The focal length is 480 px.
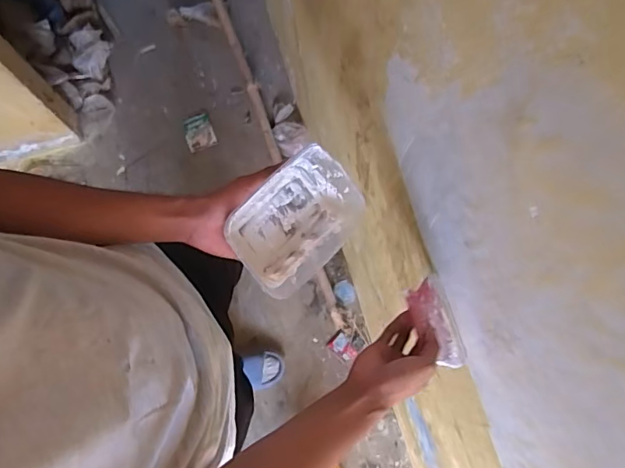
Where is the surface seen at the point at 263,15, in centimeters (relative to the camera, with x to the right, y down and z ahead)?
(-16.8, -74.0, 162.0)

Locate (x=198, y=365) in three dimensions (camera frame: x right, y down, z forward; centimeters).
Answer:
(-11.2, 12.9, 46.3)

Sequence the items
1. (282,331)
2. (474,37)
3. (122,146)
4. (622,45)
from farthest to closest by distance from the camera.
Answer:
(122,146) > (282,331) > (474,37) > (622,45)

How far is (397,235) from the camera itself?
82.0 cm

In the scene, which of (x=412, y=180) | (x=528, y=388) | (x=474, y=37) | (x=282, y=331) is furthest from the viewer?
(x=282, y=331)

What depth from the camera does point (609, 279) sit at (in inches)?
13.17

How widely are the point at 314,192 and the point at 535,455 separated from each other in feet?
1.271

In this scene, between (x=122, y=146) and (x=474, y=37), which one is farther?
(x=122, y=146)

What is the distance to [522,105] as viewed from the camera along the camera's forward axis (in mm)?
371

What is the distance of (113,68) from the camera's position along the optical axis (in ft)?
5.116

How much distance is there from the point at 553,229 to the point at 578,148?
79 mm

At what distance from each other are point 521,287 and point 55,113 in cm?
137.2

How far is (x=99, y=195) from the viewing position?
18.83 inches

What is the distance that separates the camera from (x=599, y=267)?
34.0cm

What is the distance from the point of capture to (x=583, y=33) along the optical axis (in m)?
0.297

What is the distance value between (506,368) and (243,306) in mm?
992

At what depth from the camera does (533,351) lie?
472mm

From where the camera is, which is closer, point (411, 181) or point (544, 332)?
point (544, 332)

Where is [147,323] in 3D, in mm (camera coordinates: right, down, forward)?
(-147, 79, 418)

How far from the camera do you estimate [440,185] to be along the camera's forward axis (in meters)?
0.577

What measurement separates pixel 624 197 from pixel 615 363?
0.130m

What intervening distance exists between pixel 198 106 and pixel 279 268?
112.8cm
